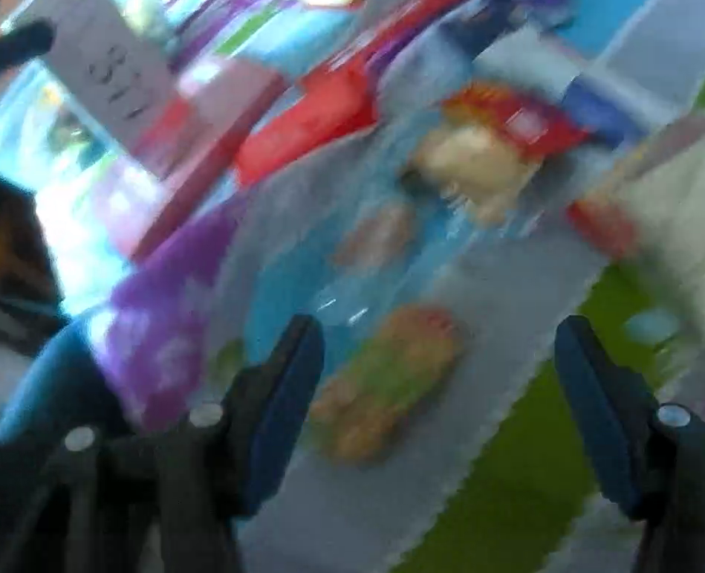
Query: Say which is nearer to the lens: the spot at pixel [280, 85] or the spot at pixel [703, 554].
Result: The spot at pixel [703, 554]
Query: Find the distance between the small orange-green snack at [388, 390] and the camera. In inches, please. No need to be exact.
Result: 7 in
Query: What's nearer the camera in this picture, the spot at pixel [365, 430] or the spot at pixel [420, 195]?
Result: The spot at pixel [365, 430]
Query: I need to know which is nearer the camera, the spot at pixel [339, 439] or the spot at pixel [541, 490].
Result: The spot at pixel [541, 490]
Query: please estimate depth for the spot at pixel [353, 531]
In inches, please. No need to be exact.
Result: 6 in
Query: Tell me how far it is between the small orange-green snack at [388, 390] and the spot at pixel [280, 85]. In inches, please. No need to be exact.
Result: 10 in
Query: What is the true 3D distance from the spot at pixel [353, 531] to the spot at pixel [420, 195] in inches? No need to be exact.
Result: 6 in
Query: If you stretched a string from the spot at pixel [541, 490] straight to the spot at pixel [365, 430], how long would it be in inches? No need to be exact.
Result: 3 in
